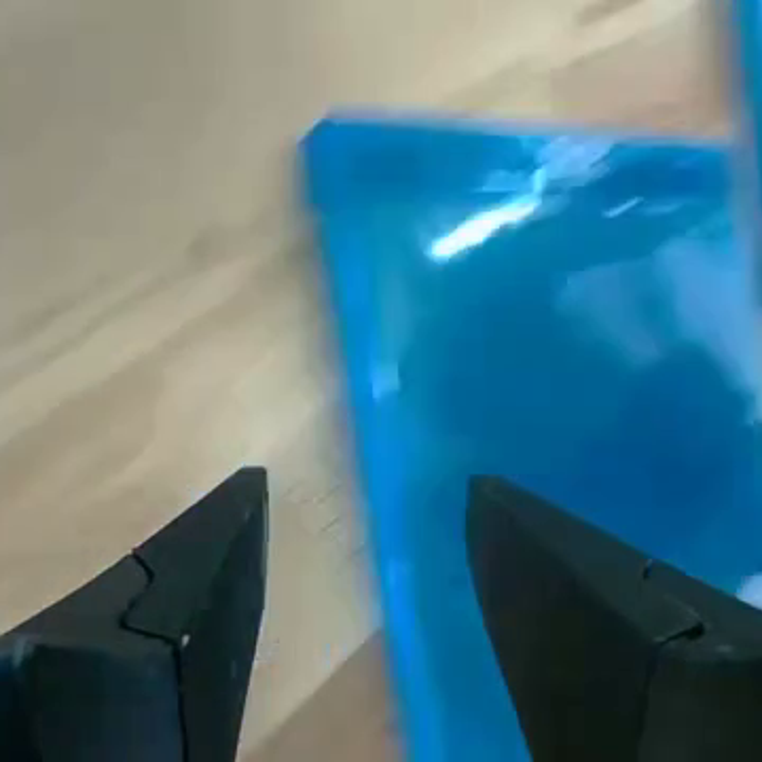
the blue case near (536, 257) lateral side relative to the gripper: right
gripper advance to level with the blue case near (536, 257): 8.3 centimeters
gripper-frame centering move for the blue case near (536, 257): 4.6 centimeters right / 2.7 centimeters up
